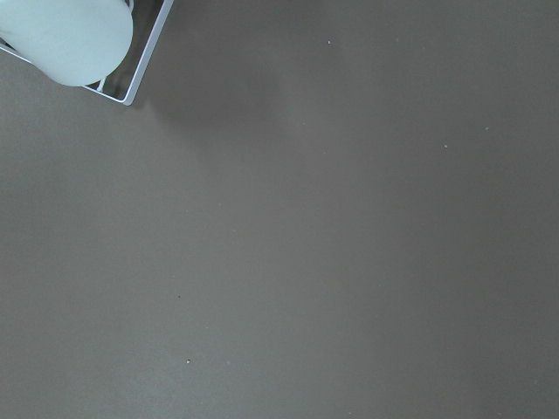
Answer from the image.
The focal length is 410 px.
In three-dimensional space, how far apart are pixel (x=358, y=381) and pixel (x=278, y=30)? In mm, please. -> 325 mm
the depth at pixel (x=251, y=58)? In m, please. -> 0.361 m
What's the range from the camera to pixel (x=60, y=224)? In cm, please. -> 37.6 cm
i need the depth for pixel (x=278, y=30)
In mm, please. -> 359 mm
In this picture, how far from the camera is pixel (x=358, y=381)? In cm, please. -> 37.5 cm
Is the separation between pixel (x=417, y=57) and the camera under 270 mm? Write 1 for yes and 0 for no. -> 0
